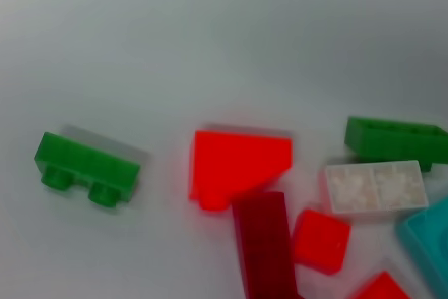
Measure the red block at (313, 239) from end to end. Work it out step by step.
True size ≈ 1.7 cm
Edges: (294, 233), (346, 251)
Size in the image = sqrt((346 - 294)^2 + (251 - 233)^2) = 55 px
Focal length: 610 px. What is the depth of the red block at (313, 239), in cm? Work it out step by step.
Depth = focal length * true size / size in the image = 610 * 1.7 / 55 = 18.9 cm
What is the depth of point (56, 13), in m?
0.22
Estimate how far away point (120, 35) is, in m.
0.22
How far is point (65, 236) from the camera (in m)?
0.20
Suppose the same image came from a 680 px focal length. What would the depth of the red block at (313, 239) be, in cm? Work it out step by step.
Depth = focal length * true size / size in the image = 680 * 1.7 / 55 = 21.0 cm
